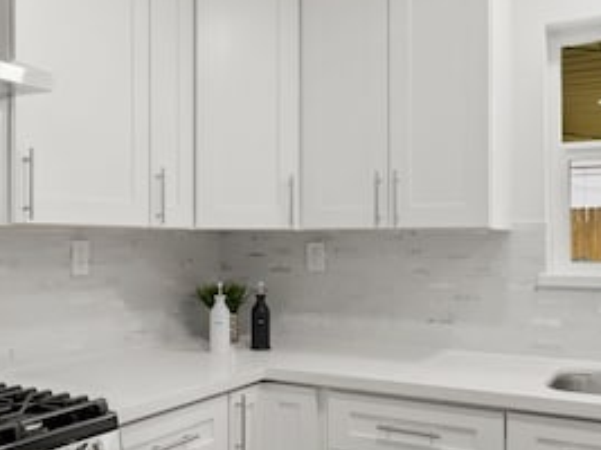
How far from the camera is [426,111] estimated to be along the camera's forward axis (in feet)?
8.03

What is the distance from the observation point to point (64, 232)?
94.6 inches

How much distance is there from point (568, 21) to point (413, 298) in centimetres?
111

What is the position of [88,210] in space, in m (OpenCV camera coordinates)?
(-0.60, -0.04, 2.05)

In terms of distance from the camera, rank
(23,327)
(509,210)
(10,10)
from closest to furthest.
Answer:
(10,10), (23,327), (509,210)

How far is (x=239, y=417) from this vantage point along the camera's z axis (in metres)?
2.22

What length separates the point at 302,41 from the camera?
2679 millimetres

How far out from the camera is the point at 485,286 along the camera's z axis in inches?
105

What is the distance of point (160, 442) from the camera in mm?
1908

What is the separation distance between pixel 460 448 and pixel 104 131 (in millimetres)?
1359

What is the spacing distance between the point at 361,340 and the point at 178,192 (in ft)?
3.11

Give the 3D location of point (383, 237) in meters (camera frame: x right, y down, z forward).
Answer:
(0.32, 0.05, 2.85)

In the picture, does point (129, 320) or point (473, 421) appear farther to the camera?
point (129, 320)

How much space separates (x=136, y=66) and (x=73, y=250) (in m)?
0.65

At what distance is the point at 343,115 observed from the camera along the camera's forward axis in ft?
8.50

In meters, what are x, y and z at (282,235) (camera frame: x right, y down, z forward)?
(-0.08, 0.04, 3.05)

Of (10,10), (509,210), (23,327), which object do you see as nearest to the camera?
(10,10)

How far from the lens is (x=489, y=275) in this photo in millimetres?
2668

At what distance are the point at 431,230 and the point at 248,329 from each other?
898 millimetres

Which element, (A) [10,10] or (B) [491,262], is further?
(B) [491,262]

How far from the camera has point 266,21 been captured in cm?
263

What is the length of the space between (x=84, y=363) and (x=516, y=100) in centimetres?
175

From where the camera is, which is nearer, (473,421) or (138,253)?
(473,421)
